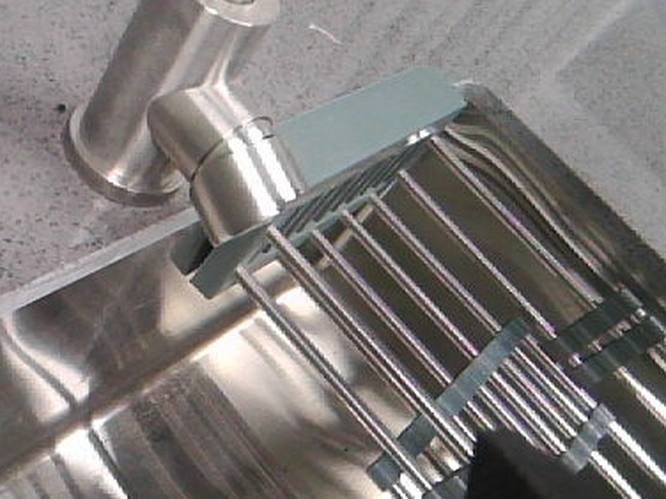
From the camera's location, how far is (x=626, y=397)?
21.55 inches

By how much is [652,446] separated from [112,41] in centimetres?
39.1

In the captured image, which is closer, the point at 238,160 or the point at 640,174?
the point at 238,160

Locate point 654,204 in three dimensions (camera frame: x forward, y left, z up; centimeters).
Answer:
(60.6, -20.9, 2.9)

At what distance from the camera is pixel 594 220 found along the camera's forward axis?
571 millimetres

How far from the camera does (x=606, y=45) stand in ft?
2.46

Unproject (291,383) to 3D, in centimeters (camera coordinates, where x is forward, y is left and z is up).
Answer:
(53.1, 2.5, -8.2)

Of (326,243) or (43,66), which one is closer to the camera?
(43,66)

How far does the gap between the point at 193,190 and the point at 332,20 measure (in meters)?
0.25

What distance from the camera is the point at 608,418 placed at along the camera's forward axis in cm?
55.0

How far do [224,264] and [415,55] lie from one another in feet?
0.72

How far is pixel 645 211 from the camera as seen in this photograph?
0.59 meters

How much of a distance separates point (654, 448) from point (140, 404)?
0.31m

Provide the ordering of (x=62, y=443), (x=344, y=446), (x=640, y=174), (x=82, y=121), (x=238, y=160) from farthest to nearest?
(x=640, y=174)
(x=344, y=446)
(x=62, y=443)
(x=82, y=121)
(x=238, y=160)

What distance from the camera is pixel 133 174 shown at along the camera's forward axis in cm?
33.5

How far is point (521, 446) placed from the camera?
113 millimetres

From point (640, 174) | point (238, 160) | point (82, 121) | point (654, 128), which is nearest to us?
point (238, 160)

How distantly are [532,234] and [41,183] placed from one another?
0.32m

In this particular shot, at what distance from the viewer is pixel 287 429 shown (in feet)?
1.74

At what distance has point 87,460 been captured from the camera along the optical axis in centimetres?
46.7

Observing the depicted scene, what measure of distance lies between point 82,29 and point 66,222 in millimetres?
119

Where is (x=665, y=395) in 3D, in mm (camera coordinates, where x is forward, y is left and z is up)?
(538, -192, -86)

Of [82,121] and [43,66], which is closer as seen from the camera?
[82,121]
